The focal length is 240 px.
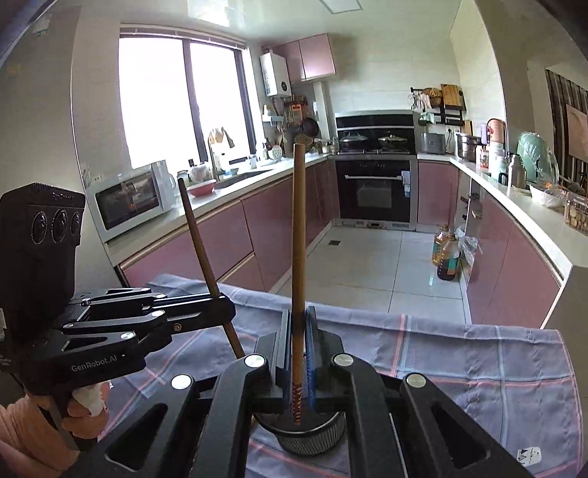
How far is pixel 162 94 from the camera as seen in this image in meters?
1.336

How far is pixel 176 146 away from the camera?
5.053ft

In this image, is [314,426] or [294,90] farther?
[294,90]

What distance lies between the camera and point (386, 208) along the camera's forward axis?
2.266 m

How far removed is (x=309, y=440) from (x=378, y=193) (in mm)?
2338

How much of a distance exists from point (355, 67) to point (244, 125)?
1488 mm

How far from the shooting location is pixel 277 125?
2.382 m

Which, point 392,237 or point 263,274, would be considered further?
point 392,237

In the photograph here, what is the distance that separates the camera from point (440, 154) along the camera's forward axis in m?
1.886

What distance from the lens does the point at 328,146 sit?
8.404 feet

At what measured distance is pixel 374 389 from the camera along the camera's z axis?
0.055 metres

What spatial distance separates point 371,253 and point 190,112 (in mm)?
1958

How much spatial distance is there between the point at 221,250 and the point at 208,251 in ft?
0.296

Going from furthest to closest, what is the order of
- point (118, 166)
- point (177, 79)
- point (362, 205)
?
point (362, 205), point (177, 79), point (118, 166)

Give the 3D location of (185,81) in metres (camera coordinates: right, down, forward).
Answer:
(-0.892, -1.332, 1.488)

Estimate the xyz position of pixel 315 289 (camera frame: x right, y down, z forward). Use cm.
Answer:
(15.5, 35.8, 164.9)

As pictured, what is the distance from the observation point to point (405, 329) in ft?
0.999

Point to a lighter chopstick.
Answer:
(299, 231)
